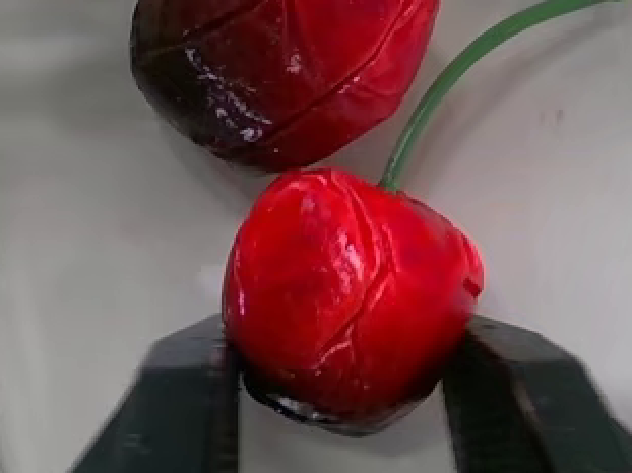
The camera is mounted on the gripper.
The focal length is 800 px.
From the image, the width of the brighter cherry at [354, 289] is estimated at one inch.
Ranking the brighter cherry at [354, 289] and the green stem at [496, 33] by depth, the farther comes out as the green stem.
In camera coordinates, the darker cherry at [279, 17] has a depth of three inches.
